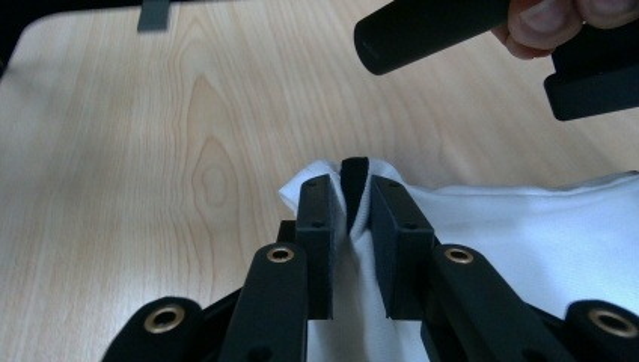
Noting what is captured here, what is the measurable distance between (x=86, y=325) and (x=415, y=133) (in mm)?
180

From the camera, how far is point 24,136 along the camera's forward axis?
17.9 centimetres

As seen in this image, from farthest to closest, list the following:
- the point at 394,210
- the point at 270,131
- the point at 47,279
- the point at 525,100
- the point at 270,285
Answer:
1. the point at 525,100
2. the point at 270,131
3. the point at 47,279
4. the point at 394,210
5. the point at 270,285

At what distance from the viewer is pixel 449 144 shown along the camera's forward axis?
186 mm

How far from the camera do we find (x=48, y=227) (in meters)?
0.149

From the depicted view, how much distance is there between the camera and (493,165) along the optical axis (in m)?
0.179

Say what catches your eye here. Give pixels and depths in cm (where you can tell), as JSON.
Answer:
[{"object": "desk", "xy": [151, 151], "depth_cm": 17.6}, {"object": "cloth", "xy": [528, 233]}]

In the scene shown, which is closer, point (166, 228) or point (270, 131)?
point (166, 228)

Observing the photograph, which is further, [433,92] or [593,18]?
[433,92]

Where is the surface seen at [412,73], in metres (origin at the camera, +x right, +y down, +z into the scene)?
(0.064, -0.074, 0.223)

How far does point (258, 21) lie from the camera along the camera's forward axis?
0.252 meters

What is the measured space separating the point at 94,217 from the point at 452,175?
0.588ft

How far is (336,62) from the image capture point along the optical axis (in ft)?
0.742

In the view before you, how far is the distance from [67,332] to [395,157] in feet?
0.541

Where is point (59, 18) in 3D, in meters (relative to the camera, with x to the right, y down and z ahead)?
(-0.196, -0.123, 0.246)

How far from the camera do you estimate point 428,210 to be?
155mm

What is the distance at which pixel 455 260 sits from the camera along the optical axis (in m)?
0.069

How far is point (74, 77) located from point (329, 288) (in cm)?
22.6
